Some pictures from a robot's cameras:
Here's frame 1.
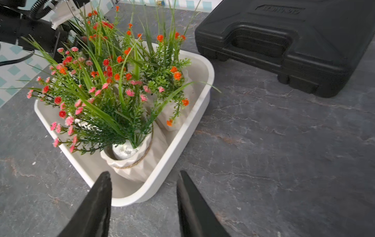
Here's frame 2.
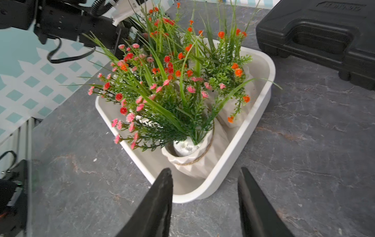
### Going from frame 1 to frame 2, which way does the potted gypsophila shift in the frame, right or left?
right

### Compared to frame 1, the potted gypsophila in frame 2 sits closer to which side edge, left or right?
right

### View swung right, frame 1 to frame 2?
no

